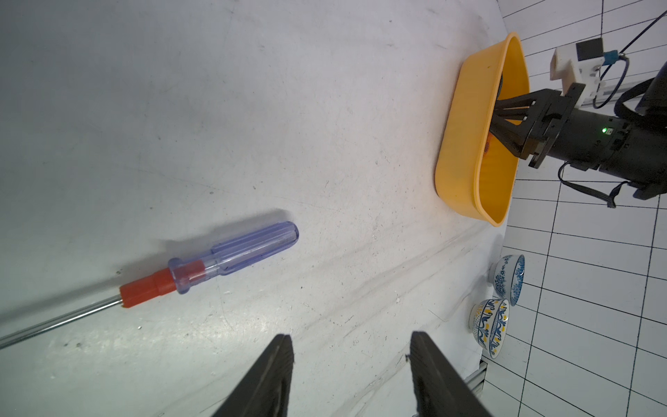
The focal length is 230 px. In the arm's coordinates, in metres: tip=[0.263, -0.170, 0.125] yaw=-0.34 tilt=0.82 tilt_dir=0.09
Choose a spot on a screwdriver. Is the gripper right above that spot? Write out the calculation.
Screwdriver: at (235, 254)
Going straight down, the gripper lands at: (247, 270)
Error right in the image ≈ -0.008 m
Error up in the image ≈ 0.013 m
Image right, in the arm's axes = (cos(yaw), sin(yaw)) = (cos(-0.34), sin(-0.34)) = (0.943, -0.333)
Image up, in the arm's axes = (-sin(yaw), cos(yaw)) = (0.333, 0.943)
Move = error right × image right + error up × image up = -0.008 × (0.943, -0.333) + 0.013 × (0.333, 0.943) = (-0.003, 0.015) m
Target = tip + move = (0.263, -0.170) + (-0.003, 0.015) = (0.260, -0.155) m
Distance to move = √((-0.003)² + 0.015²) = 0.015 m
Lined up (within 0.02 m)? 0.015 < 0.02, so yes
